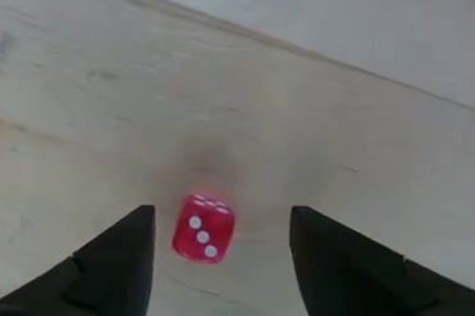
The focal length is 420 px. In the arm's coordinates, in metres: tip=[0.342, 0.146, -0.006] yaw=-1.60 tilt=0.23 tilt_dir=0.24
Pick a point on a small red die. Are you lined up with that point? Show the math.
Small red die: at (202, 227)
Where the gripper would land: (224, 220)
Offset right in the picture ≈ -0.005 m
Offset up in the picture ≈ 0.000 m
Picture right, in the arm's axes = (cos(yaw), sin(yaw)) = (cos(-1.60), sin(-1.60)) = (-0.029, -1.000)
Picture up, in the arm's axes = (-sin(yaw), cos(yaw)) = (1.000, -0.029)
Move = offset right × picture right + offset up × picture up = -0.005 × (-0.029, -1.000) + 0.000 × (1.000, -0.029) = (0.000, 0.005) m
New position = tip + move = (0.342, 0.146) + (0.000, 0.005) = (0.342, 0.151) m
Length of the move = √(0.000² + 0.005²) = 0.005 m
Lined up (within 0.02 m)? 0.005 < 0.02, so yes
